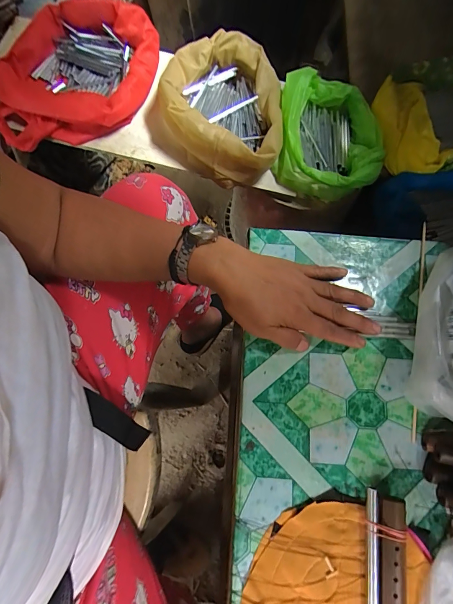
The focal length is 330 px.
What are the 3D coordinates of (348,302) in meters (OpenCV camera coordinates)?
(0.134, 0.001, 0.362)

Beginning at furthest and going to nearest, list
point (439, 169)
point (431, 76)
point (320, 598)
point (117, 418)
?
point (431, 76)
point (439, 169)
point (117, 418)
point (320, 598)

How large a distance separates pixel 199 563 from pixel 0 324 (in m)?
0.827

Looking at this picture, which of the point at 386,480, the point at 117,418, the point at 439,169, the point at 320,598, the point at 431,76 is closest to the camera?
the point at 320,598

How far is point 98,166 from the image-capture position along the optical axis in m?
0.971

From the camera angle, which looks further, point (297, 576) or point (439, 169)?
point (439, 169)

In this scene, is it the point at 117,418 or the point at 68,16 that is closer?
the point at 117,418

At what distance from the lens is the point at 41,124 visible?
565 mm

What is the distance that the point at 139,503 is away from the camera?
488 mm

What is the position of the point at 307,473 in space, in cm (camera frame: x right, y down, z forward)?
(7.9, 16.9, 32.5)

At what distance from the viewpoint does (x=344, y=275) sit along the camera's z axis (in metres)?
0.377

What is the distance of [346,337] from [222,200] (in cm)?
67.5

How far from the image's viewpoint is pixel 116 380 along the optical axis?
17.33 inches

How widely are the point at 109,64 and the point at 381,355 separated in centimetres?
69.9

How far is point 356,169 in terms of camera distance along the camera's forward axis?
21.27 inches

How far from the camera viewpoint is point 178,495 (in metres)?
0.846

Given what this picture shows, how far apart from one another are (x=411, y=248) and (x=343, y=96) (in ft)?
1.244

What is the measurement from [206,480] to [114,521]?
520mm

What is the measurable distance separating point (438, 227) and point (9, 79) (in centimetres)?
77.1

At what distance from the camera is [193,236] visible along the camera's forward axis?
13.22 inches

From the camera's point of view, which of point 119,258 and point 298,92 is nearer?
point 119,258

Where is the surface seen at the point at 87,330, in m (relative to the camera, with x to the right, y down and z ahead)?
(-0.171, 0.035, 0.409)

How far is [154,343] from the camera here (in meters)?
0.478
